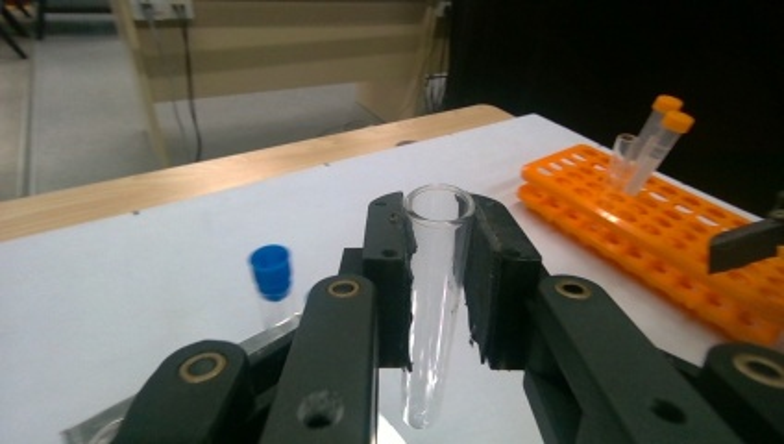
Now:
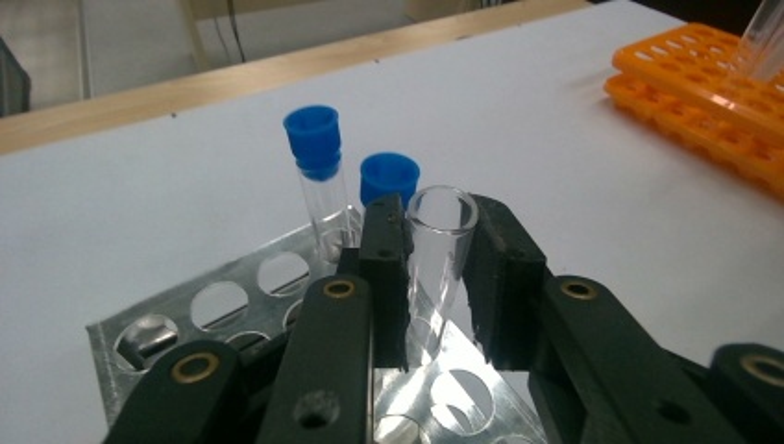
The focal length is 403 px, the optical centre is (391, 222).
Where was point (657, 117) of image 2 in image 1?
[558, 220]
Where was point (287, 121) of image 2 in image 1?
[251, 258]
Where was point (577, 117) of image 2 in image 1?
hidden
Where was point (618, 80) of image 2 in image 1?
[527, 188]
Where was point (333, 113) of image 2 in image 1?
[286, 252]
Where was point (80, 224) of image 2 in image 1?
[35, 323]
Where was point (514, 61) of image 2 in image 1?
[445, 167]
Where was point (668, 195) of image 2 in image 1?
hidden
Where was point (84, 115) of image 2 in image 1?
[42, 209]
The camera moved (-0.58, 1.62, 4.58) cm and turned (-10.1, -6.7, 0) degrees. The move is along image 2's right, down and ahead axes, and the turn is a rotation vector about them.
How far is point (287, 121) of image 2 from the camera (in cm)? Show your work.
Match in image 1: (251, 258)
Lens distortion: small
Without the rotation = (251, 258) rotated by (10.1, 6.7, 0) degrees = (302, 187)
Parallax in y = 187 − 121 = 66 px
Pixels from centre = 187 − 222 = -35 px
Depth = (focal length × move down − pixels from centre × move ahead) ÷ parallax = (403 × 1.62 − (-35) × 4.58) ÷ 66 = (652.86 − (-160.3)) ÷ 66 = 813.16 ÷ 66 = 12.3 cm
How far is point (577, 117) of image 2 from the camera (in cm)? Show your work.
Match in image 1: hidden, so can't triangulate
Depth ≈ 35.2 cm
